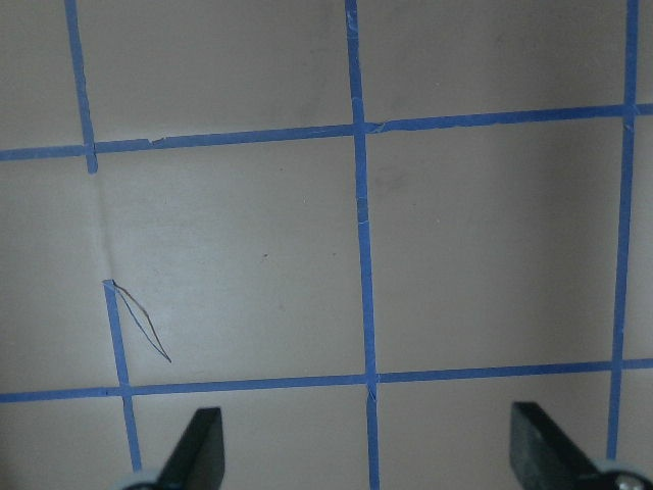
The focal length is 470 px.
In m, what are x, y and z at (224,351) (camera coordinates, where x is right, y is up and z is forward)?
(-0.106, -0.108, 0.464)

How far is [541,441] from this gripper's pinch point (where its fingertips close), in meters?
0.058

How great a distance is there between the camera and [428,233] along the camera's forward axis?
0.439m

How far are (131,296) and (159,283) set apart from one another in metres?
0.032

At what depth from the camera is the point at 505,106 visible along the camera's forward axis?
41.8cm

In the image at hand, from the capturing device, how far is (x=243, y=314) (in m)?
0.457

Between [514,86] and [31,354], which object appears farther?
[31,354]

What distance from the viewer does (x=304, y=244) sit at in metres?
0.443

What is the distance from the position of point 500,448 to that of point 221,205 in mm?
368

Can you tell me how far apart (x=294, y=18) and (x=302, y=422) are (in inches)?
15.02

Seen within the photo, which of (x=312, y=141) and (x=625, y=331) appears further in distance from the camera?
(x=625, y=331)

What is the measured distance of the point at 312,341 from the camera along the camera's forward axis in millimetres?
461

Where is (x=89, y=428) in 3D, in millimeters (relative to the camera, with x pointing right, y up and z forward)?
(-250, -191, 482)

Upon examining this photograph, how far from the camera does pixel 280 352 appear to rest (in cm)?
46.3

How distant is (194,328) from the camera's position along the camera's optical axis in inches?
18.12

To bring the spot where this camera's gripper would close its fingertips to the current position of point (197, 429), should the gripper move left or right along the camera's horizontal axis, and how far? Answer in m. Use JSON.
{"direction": "left", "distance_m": 0.048}

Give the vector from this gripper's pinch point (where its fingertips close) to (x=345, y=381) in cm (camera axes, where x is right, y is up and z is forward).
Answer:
(0.2, -7.8, 30.8)

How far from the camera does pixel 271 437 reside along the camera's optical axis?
48.1 cm

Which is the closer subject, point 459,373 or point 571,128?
point 571,128

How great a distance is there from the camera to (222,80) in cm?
41.7

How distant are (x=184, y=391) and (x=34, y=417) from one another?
16.0cm

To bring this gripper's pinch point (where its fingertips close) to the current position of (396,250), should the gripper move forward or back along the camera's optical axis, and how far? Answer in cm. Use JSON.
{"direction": "forward", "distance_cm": 28.3}

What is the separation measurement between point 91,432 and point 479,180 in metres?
0.460

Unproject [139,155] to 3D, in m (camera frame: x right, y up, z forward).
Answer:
(-0.177, 0.079, 0.430)

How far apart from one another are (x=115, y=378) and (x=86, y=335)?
0.052 metres
